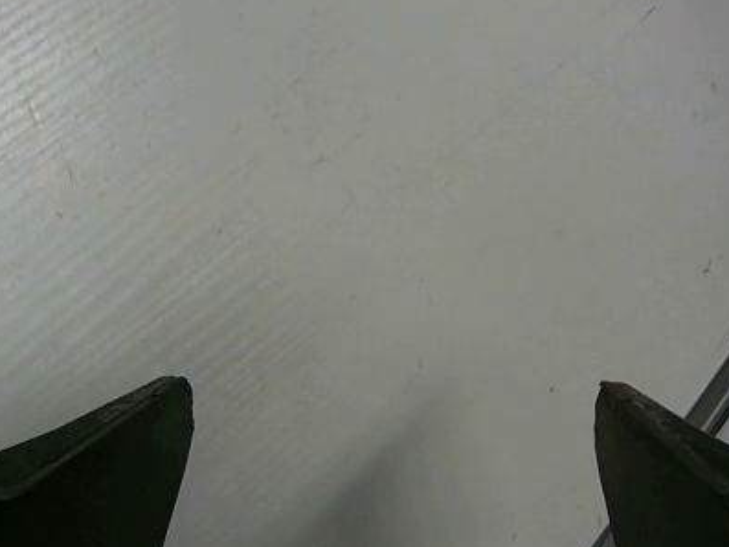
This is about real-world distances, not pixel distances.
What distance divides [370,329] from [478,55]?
0.111m

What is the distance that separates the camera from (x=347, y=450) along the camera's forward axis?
243 millimetres

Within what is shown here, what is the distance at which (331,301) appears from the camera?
0.242 metres

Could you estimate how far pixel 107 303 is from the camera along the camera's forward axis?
0.689 feet

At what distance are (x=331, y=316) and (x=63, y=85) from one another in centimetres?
10.4

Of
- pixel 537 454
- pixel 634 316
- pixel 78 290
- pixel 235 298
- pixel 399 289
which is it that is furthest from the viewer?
pixel 634 316

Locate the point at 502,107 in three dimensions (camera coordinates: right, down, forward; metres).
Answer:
(0.053, -0.063, 0.277)

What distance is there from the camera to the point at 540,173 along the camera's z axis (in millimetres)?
285

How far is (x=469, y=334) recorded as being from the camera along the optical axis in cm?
26.7

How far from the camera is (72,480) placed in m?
0.102

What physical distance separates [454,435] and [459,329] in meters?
0.039

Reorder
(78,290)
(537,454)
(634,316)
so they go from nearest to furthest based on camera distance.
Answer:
1. (78,290)
2. (537,454)
3. (634,316)

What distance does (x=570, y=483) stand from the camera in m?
0.289

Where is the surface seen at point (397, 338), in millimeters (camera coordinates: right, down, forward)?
(12, 23, 253)

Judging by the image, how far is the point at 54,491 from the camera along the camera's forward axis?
97 mm

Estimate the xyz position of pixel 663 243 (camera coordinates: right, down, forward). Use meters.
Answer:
(0.135, -0.014, 0.318)

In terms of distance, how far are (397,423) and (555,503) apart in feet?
0.278

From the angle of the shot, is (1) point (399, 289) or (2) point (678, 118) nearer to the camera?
(1) point (399, 289)

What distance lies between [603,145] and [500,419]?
124 mm

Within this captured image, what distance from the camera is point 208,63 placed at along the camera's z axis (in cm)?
22.5

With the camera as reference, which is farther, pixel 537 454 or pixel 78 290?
pixel 537 454

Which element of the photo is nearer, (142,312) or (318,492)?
(142,312)

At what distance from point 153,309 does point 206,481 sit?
0.055 metres
